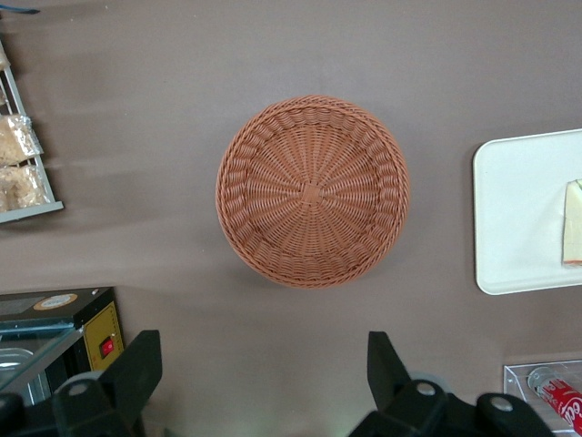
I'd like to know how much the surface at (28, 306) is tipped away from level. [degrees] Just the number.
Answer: 89
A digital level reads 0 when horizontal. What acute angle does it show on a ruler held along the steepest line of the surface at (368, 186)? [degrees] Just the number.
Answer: 6
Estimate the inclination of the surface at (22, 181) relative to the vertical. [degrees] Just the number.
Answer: 76
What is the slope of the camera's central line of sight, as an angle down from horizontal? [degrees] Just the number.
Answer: 79
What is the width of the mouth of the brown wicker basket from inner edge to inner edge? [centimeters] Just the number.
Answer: 27.5
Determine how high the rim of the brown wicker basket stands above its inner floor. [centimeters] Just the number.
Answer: 4.8
